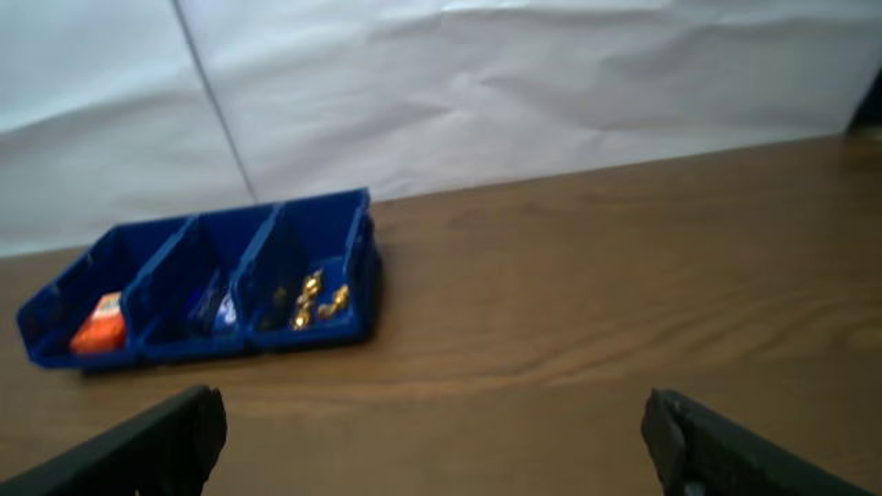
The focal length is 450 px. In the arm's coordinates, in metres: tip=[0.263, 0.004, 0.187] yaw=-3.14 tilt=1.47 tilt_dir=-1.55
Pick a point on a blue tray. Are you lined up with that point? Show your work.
Blue tray: at (262, 245)
Spot straight below the gripper: below the image
Error right in the image ≈ -0.188 m
Error up in the image ≈ 0.271 m
Image right, in the arm's axes = (cos(yaw), sin(yaw)) = (cos(-3.14), sin(-3.14)) = (-1.000, -0.002)
Image up, in the arm's axes = (-sin(yaw), cos(yaw)) = (0.002, -1.000)
Move = error right · image right + error up · image up = -0.188 · (-1.000, -0.002) + 0.271 · (0.002, -1.000) = (0.189, -0.271) m
Target = tip + move = (0.263, 0.004) + (0.189, -0.271) = (0.452, -0.267) m
Length of the move = √(0.189² + (-0.271)²) = 0.330 m
Lined up (within 0.02 m)? 0.330 ≥ 0.02, so no
